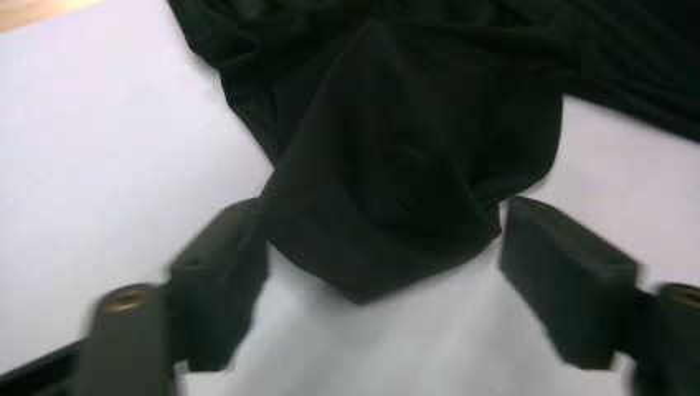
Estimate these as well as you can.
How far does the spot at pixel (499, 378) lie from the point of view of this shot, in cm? Its depth is about 12.3 cm.
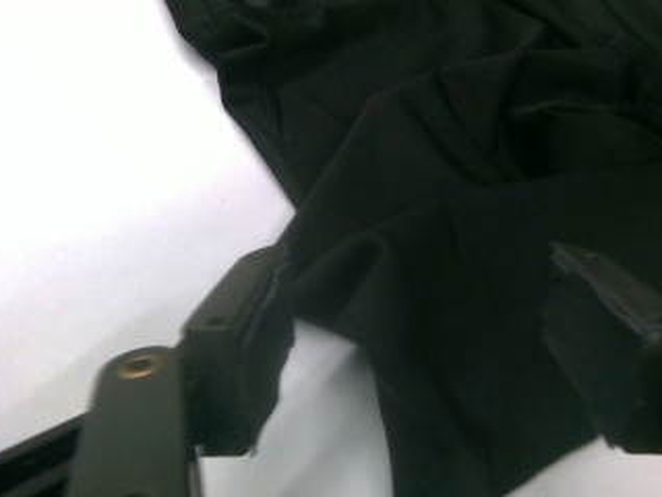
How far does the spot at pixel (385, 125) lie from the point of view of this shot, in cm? Its depth is about 19.2 cm.
